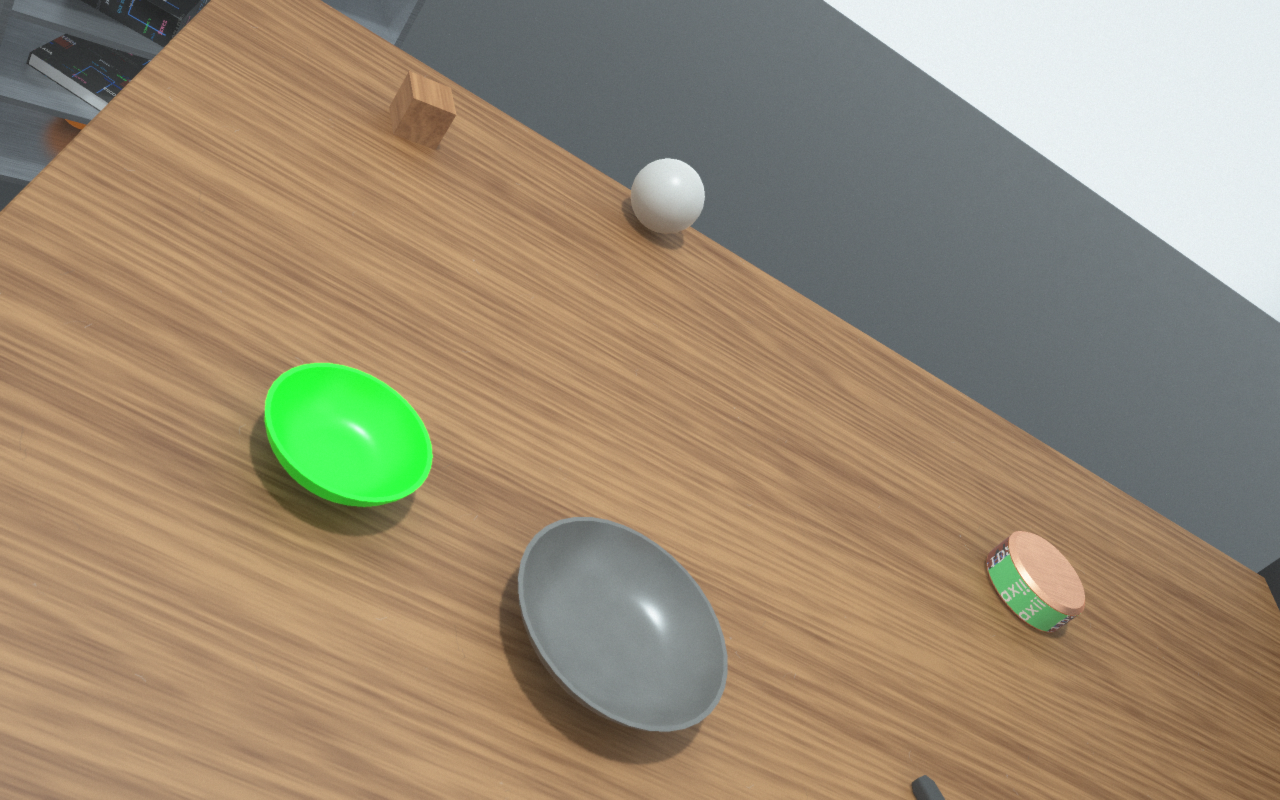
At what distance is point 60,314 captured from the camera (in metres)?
0.645

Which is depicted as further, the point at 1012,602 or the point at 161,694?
the point at 1012,602

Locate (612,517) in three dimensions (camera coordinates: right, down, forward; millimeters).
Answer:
(-18, 78, 791)

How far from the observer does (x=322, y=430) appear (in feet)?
2.267

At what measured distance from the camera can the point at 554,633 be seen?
0.688 m

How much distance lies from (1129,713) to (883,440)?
0.305 meters

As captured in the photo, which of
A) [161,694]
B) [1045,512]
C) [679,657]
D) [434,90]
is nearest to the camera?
[161,694]

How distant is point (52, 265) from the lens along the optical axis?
0.664 meters

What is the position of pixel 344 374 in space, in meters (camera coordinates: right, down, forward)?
(-0.173, -0.015, 0.699)

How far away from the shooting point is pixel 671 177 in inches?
41.04

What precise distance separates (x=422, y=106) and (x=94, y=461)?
44.1 cm

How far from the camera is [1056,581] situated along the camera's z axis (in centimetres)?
100.4

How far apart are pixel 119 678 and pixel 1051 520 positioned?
2.916ft

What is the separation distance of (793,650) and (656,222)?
1.381 feet

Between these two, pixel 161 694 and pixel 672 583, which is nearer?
pixel 161 694

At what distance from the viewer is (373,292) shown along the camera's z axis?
80.6cm

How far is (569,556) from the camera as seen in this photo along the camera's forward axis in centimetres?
72.4
